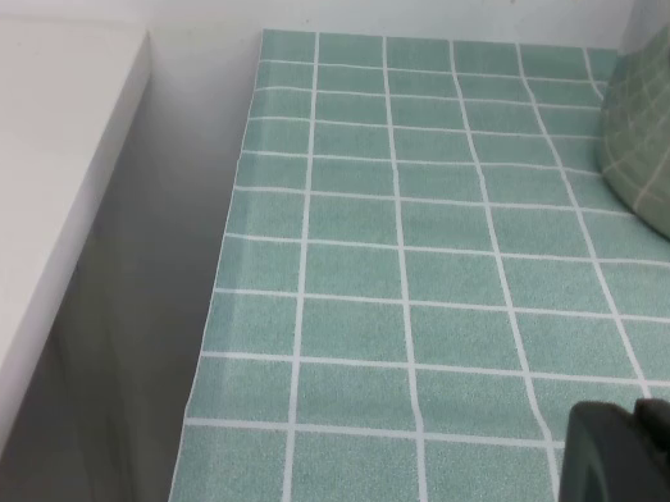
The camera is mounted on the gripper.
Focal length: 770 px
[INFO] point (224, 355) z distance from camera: 32.6 centimeters
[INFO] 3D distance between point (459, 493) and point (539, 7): 40.6 centimeters
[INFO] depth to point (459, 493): 28.2 centimeters
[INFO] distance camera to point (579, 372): 33.3 centimeters
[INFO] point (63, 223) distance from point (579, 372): 25.8 centimeters
